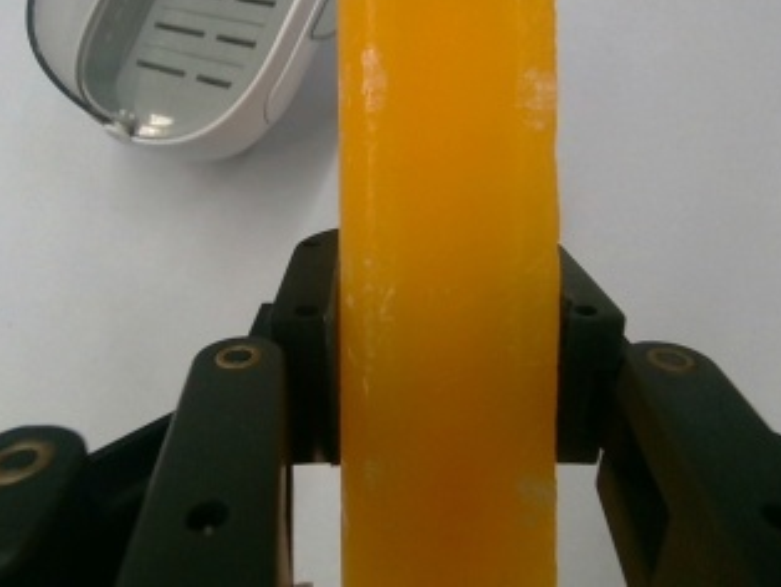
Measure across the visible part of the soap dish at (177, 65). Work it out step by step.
True size ≈ 8.4 cm
Edge pixels: (48, 74), (304, 74)
Apparent size = 304 - 48 = 256 px
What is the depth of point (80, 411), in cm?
21.3
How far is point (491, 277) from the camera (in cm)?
7.7
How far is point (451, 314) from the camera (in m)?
0.08
